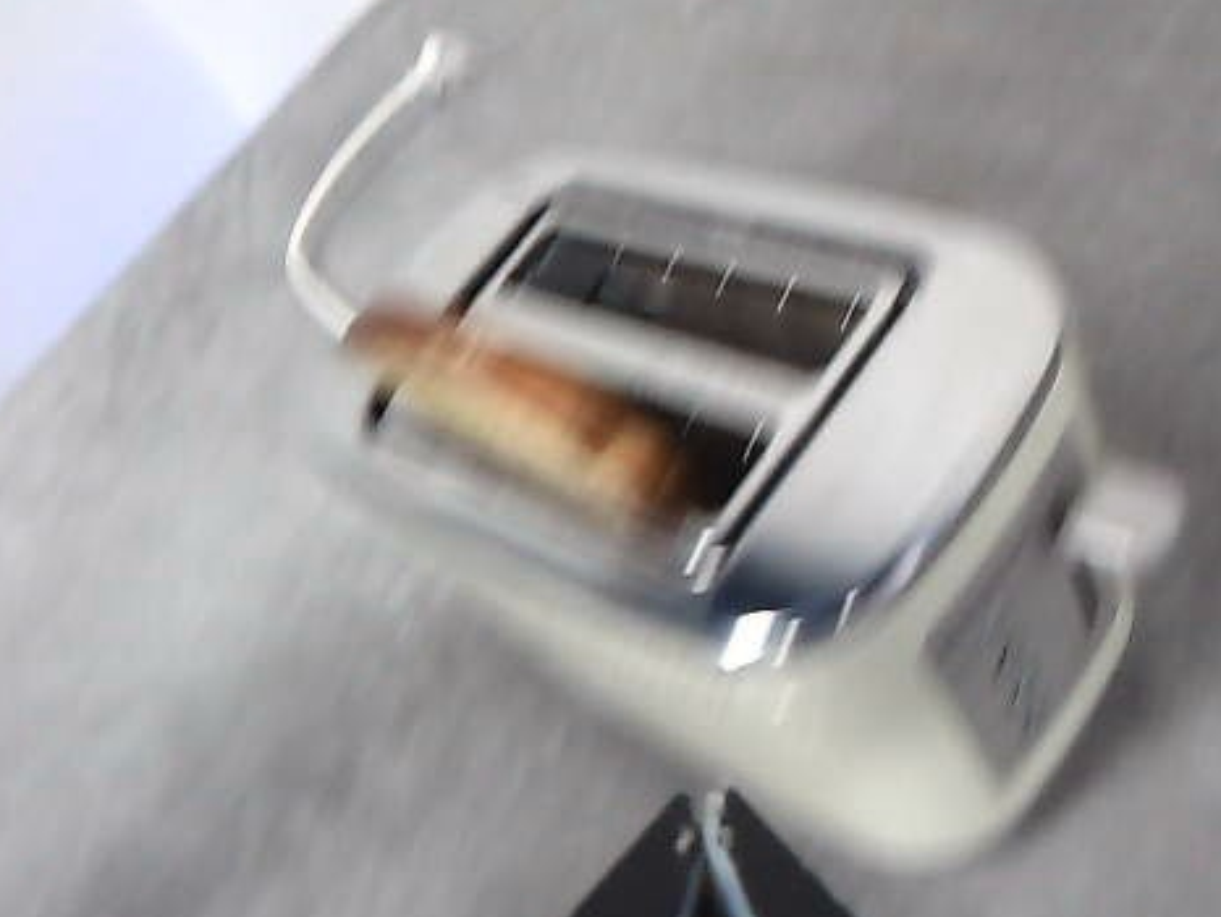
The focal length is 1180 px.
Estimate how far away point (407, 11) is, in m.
0.942
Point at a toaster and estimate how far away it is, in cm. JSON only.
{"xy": [871, 611], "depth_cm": 28.6}
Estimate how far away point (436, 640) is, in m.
0.581
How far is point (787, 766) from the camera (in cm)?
36.9
